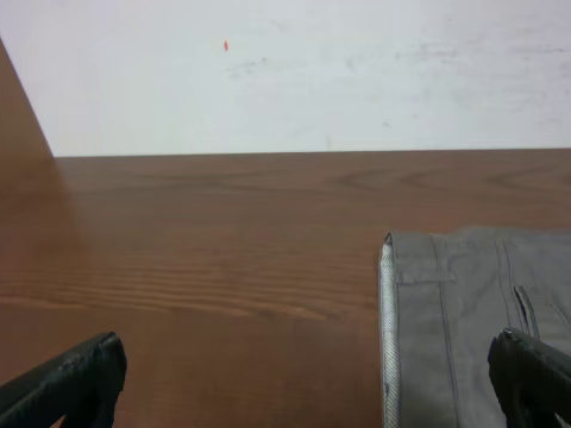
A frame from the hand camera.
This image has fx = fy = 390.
Input: Depth of the spot at column 198, row 132 from the viewer? [mm] Return JSON.
Output: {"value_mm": 609}
Input: Work out whether the spot at column 366, row 409 or the spot at column 208, row 283 is the more distant one. Return JSON.
Output: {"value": "spot at column 208, row 283"}
Input: Determine whether the spot at column 500, row 99 is located at a distance greater than 1000 mm from the camera. Return JSON.
Output: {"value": false}
Input: how about the spot at column 405, row 142, is it farther than 1000 mm from the camera
Return JSON.
Output: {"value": false}
Input: Between the spot at column 120, row 303 and the spot at column 208, row 283, what's the distance? [mm] Return JSON.
Output: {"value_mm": 79}
Input: Measured from the camera, is the spot at column 120, row 303 farther than the spot at column 23, row 231? Return JSON.
Output: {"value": false}
